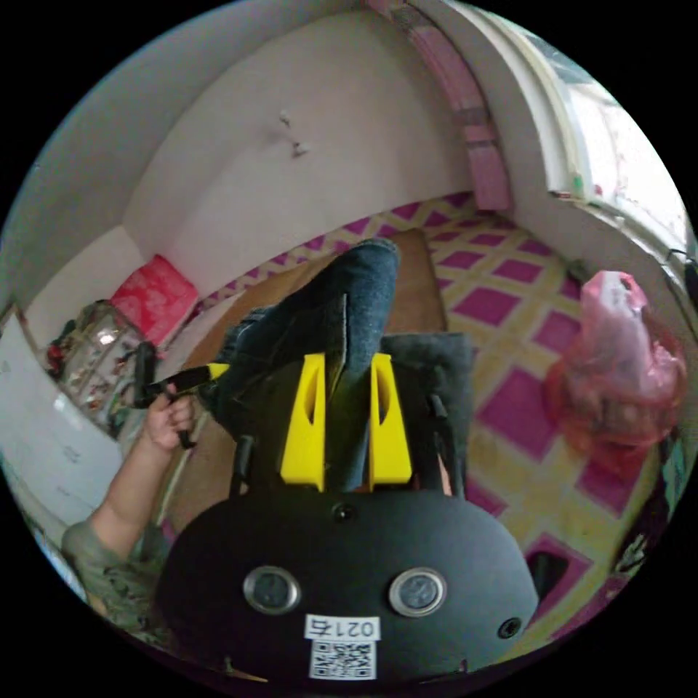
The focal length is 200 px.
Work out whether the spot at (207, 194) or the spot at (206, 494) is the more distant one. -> The spot at (207, 194)
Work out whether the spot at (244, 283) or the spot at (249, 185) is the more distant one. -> The spot at (244, 283)
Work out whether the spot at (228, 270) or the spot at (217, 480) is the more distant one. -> The spot at (228, 270)
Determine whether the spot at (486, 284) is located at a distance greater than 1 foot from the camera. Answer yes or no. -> Yes
